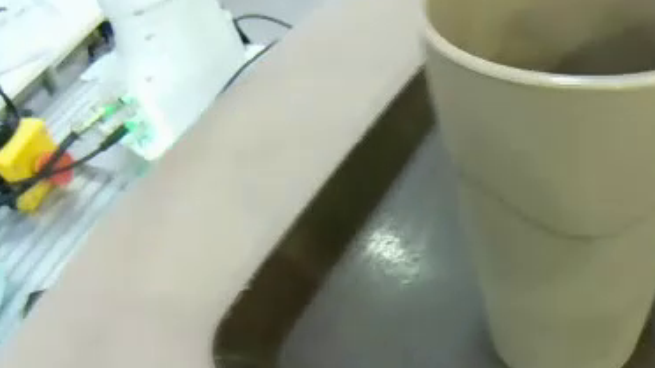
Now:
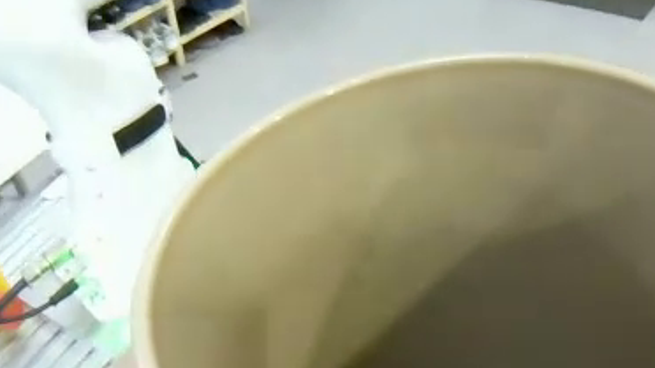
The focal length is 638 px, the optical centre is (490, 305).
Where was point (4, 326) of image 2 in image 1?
[55, 181]
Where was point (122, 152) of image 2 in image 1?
out of view
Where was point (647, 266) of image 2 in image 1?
out of view
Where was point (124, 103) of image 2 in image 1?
out of view
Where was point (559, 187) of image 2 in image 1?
out of view
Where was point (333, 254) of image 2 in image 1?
out of view
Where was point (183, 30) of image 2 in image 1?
out of view
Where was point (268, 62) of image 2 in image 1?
out of view
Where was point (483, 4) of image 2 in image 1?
out of view
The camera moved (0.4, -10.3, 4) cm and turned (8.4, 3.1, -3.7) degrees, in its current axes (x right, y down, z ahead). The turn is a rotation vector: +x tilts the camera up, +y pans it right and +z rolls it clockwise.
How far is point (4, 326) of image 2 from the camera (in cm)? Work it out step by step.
In image 1: (55, 181)
Lens distortion: too large to triangulate
Depth ≈ 53.8 cm
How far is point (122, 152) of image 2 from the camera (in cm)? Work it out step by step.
In image 1: out of view, so can't triangulate
Depth ≈ 45.9 cm
